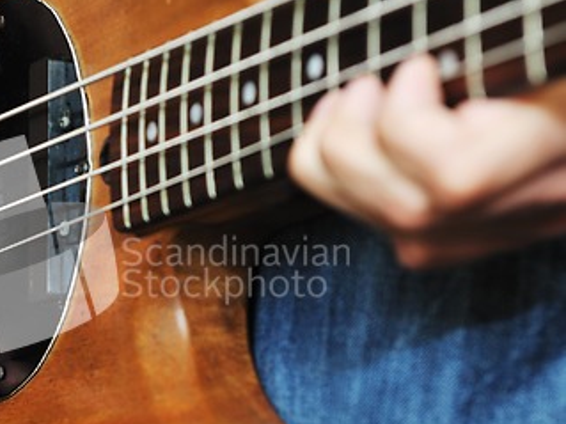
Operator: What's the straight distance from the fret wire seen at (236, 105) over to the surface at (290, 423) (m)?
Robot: 0.116
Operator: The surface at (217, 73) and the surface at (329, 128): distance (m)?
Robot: 0.070
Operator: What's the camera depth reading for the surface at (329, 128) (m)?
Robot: 0.473
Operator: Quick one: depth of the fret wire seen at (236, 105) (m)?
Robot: 0.525
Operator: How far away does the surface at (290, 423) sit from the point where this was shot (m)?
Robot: 0.569
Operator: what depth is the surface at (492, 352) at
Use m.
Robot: 0.524
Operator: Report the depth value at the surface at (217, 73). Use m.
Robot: 0.533
